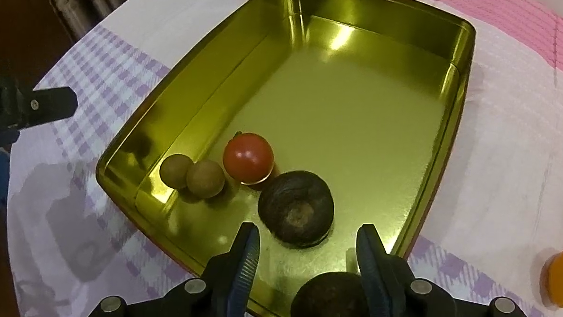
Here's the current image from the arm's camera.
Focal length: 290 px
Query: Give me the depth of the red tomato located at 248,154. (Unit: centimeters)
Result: 16.7cm
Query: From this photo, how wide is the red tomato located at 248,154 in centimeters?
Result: 3.1cm
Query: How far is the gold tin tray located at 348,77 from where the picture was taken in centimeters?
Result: 22.1cm
